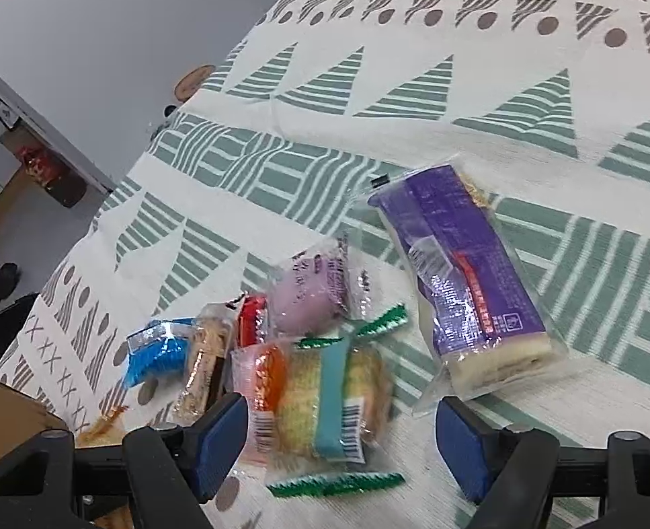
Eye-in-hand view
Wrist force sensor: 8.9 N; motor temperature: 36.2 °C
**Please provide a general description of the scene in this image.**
Several packaged items, which appear to be snacks, lie on a patterned cloth between the two dark jaws of a gripper. One larger package with a purple label lies apart from a cluster of smaller, colourful packages. A plain, pale grey surface is visible in the upper left.

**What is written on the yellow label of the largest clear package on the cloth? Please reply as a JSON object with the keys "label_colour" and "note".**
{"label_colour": "purple", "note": "The label on the largest package is purple, not yellow."}

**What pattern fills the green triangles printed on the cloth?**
Stripes

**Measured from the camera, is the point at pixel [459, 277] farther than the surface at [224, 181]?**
No.

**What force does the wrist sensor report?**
The wrist force sensor reports 8.9 N.

